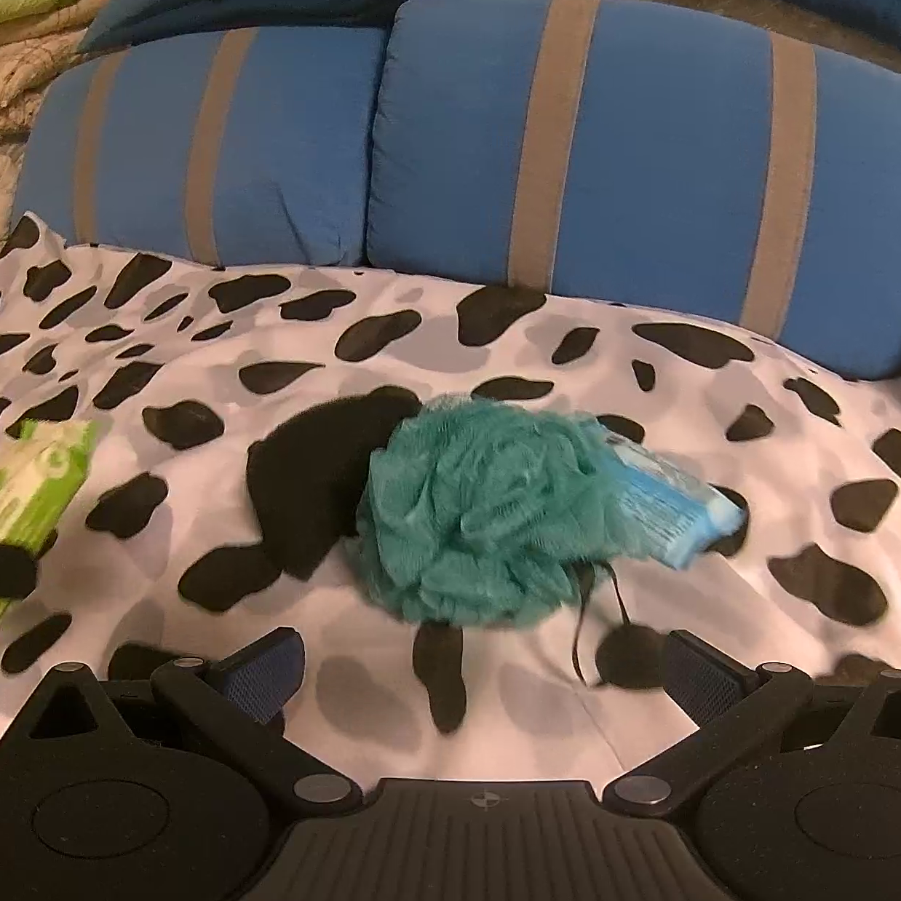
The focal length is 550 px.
Teleop here, how wide is the teal bath pouf located at column 485, row 506 so I can set the jaws in centimetres? Answer in JSON.
Answer:
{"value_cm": 12.1}
Tell me the distance from the viewpoint to the teal bath pouf located at column 485, row 506. [centimetres] Answer in JSON.
Answer:
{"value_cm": 21.1}
Distance of the light blue packet located at column 675, row 506 from the lens in centimetres? Answer in JSON.
Answer:
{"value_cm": 30.3}
Please tell me the depth of the cow-print cover located at column 753, row 621 as seen from the camera. [centimetres] Answer in JSON.
Answer:
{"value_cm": 24.9}
